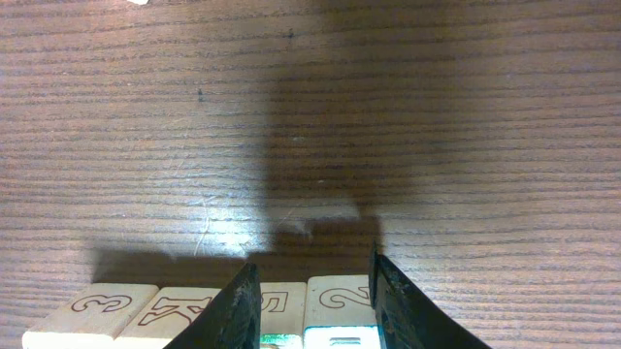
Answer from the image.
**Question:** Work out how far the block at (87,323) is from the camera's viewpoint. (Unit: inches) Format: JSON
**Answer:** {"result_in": 4.2}

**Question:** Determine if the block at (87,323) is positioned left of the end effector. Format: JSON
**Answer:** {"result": true}

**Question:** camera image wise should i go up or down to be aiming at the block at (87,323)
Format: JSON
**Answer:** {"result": "down"}

